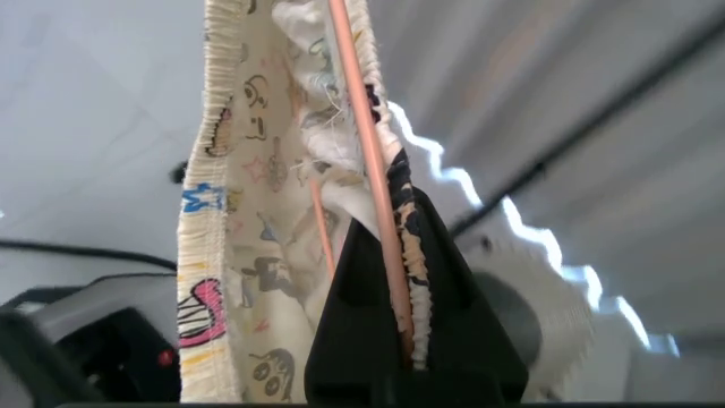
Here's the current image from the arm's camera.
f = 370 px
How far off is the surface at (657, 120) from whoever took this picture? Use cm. 85.1 cm
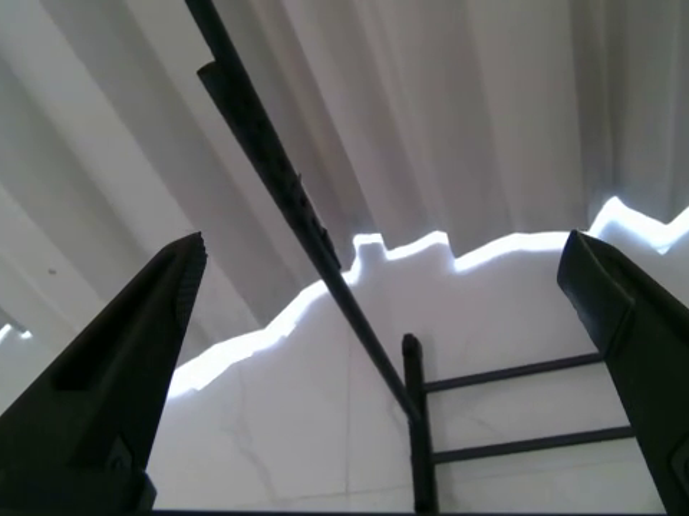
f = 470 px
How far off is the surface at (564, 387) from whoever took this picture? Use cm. 84.8 cm
